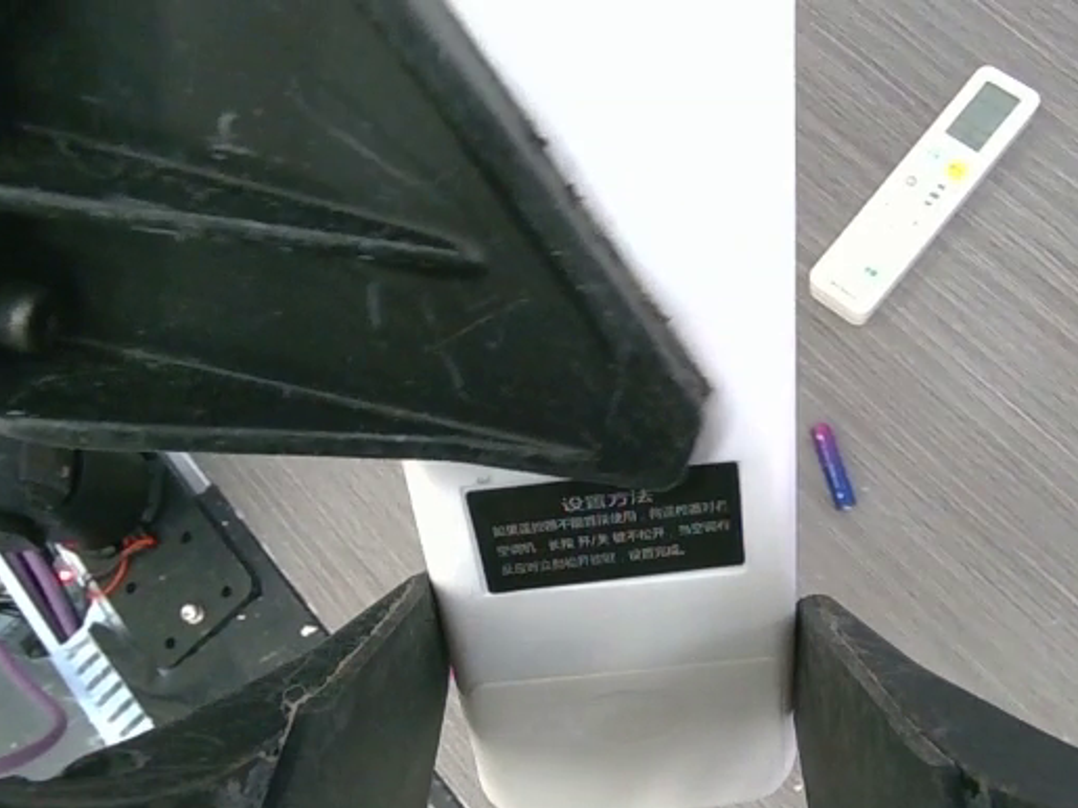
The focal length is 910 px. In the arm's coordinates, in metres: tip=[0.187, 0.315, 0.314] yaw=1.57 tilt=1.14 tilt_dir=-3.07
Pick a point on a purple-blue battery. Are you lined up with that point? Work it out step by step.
Purple-blue battery: pixel (821, 430)
Going straight down, the gripper lands at: (620, 607)
Error right in the picture ≈ 0.047 m
Error up in the picture ≈ 0.129 m
Picture right, in the arm's axes = (cos(yaw), sin(yaw)) = (cos(1.57), sin(1.57)) = (0.001, 1.000)
Picture up, in the arm's axes = (-sin(yaw), cos(yaw)) = (-1.000, 0.001)
Move = error right × picture right + error up × picture up = 0.047 × (0.001, 1.000) + 0.129 × (-1.000, 0.001) = (-0.129, 0.047) m
New position = tip + move = (0.187, 0.315) + (-0.129, 0.047) = (0.058, 0.362) m
Distance to move = √((-0.129)² + 0.047²) = 0.137 m
Lined up (within 0.02 m)? 0.137 ≥ 0.02, so no
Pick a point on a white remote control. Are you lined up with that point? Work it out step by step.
White remote control: pixel (951, 158)
Going straight down, the gripper lands at: (620, 607)
Error right in the picture ≈ 0.117 m
Error up in the picture ≈ 0.264 m
Picture right, in the arm's axes = (cos(yaw), sin(yaw)) = (cos(1.57), sin(1.57)) = (0.001, 1.000)
Picture up, in the arm's axes = (-sin(yaw), cos(yaw)) = (-1.000, 0.001)
Move = error right × picture right + error up × picture up = 0.117 × (0.001, 1.000) + 0.264 × (-1.000, 0.001) = (-0.264, 0.117) m
New position = tip + move = (0.187, 0.315) + (-0.264, 0.117) = (-0.077, 0.432) m
Distance to move = √((-0.264)² + 0.117²) = 0.289 m
Lined up (within 0.02 m)? 0.289 ≥ 0.02, so no
